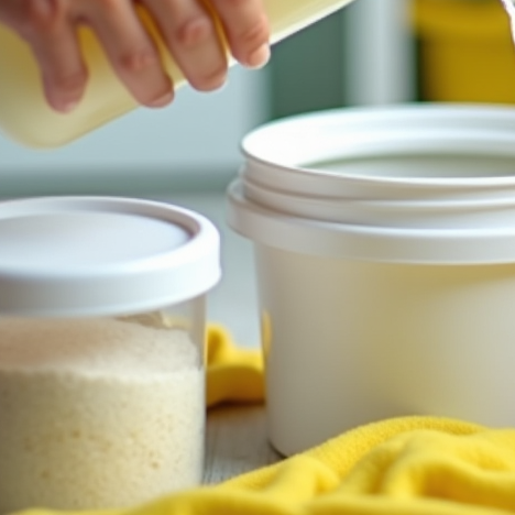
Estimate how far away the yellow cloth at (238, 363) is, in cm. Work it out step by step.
Edges: (211, 323), (211, 408)
Actual span ≈ 3.9 cm
Apparent span = 408 − 323 = 85 px
Focal length ≈ 2540 px
Distance from the camera = focal length × actual span ÷ apparent span = 2540 × 3.9 ÷ 85 = 116.5 cm
